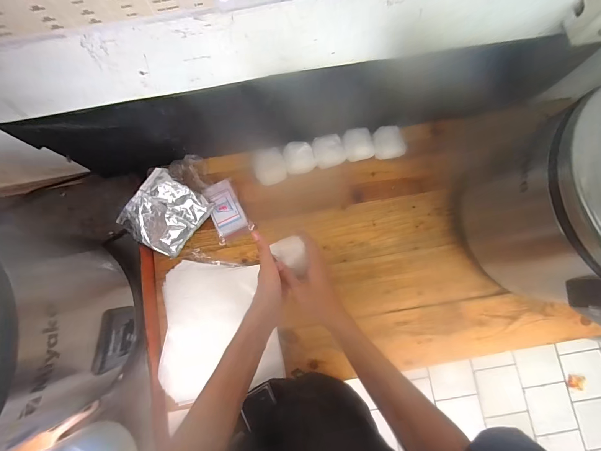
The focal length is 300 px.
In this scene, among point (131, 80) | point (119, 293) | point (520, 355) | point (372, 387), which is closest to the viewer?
point (372, 387)

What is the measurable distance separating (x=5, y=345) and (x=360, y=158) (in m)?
0.700

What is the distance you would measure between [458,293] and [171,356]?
674 mm

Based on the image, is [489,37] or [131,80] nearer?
[131,80]

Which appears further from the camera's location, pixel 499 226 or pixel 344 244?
pixel 344 244

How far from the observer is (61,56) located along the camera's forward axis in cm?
41.5

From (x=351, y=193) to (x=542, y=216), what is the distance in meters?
0.372

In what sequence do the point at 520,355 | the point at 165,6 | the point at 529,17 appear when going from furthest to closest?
the point at 520,355 > the point at 529,17 > the point at 165,6

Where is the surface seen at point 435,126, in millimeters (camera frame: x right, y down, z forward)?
(351, -258, 778)

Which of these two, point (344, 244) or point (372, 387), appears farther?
point (344, 244)

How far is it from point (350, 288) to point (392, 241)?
154mm

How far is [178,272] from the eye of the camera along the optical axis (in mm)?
705

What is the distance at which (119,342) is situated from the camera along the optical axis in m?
0.546

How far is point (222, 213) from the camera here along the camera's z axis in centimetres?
72.9

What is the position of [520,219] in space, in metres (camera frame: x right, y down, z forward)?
(0.379, -0.011, 0.514)

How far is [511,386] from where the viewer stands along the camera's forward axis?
1258mm

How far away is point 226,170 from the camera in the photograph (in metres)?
0.763

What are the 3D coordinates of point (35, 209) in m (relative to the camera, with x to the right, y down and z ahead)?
(-0.591, -0.035, 0.665)

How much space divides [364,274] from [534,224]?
1.131 feet

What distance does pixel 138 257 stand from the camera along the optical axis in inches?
26.75

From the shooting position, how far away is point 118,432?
584 millimetres

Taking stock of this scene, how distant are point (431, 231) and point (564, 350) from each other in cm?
107.5

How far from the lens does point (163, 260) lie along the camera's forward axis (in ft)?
2.389
